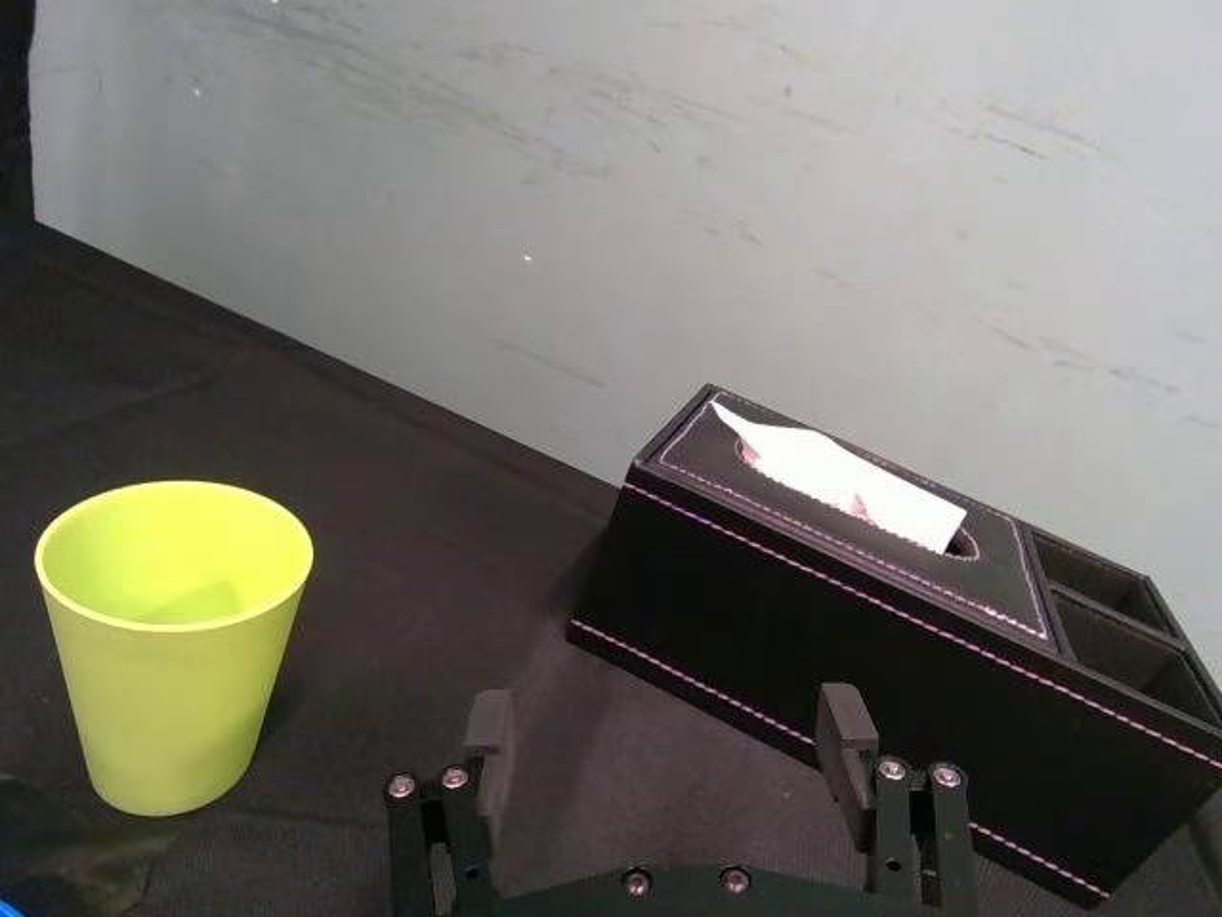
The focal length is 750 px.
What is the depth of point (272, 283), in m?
0.825
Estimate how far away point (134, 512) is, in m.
0.211
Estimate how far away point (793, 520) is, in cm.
29.4
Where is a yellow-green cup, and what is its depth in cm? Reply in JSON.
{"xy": [172, 577], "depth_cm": 22.6}
